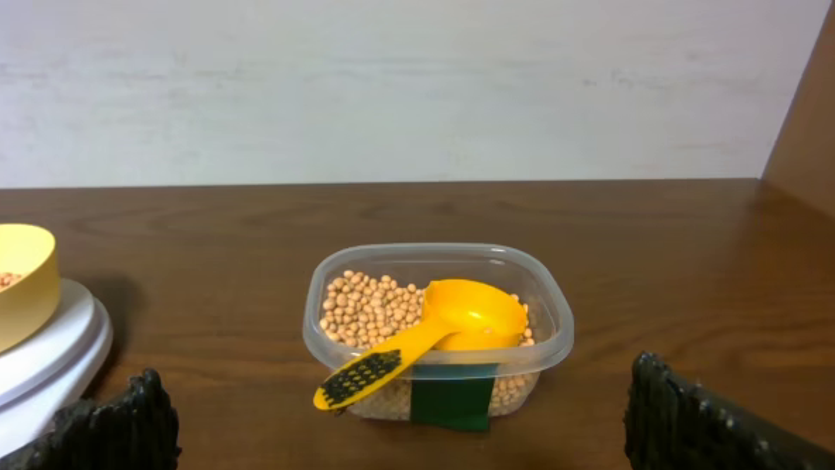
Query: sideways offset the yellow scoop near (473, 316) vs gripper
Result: Right: 4.8 cm
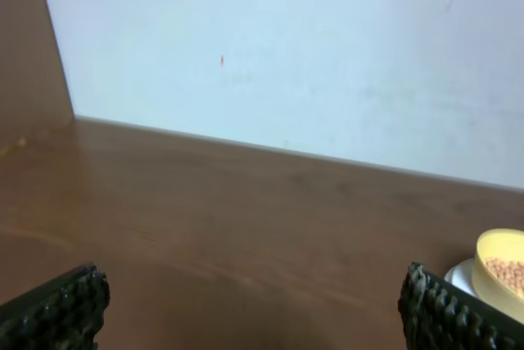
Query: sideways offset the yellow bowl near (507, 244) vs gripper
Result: Right: 28.4 cm
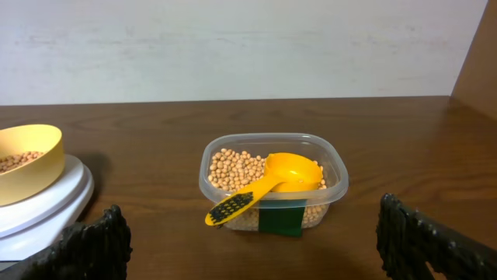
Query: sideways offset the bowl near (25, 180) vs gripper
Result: Left: 23.3 cm
